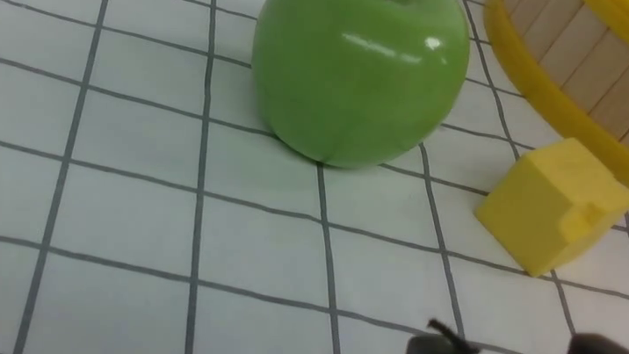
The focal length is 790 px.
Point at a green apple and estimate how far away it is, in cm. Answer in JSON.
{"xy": [360, 38], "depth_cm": 26.3}
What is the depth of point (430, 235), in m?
0.300
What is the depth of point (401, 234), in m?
0.295
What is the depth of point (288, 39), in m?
0.276
